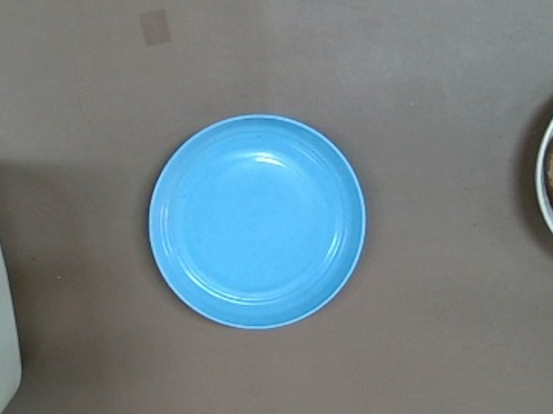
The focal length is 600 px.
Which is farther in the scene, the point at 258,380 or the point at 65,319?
the point at 258,380

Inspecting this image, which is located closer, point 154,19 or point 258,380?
point 154,19

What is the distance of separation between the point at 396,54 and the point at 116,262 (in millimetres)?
327

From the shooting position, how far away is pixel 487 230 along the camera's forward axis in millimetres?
608

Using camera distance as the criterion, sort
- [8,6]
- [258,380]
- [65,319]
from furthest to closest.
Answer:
[258,380] → [65,319] → [8,6]

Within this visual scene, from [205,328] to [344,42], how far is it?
0.300 metres

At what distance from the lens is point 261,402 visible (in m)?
0.593

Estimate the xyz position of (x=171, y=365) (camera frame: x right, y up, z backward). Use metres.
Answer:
(-0.103, -0.156, -0.575)

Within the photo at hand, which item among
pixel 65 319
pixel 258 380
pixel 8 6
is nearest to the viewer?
pixel 8 6

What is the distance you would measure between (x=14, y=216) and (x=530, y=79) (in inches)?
19.79

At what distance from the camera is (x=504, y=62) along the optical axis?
1.942 ft

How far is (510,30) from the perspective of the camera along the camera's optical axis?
1.934 ft

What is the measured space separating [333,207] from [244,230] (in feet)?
0.282

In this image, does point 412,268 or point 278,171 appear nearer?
point 278,171

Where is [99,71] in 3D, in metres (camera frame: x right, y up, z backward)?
(-0.163, 0.124, -0.535)

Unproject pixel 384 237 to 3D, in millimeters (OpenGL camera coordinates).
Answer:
(102, -30, -593)

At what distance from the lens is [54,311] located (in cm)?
55.1

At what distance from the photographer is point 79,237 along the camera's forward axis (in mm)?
548

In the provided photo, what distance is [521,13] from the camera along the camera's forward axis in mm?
589

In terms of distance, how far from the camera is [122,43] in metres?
0.535

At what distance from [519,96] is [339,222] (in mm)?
208

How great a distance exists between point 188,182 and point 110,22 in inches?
6.38

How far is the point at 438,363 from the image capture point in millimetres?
616
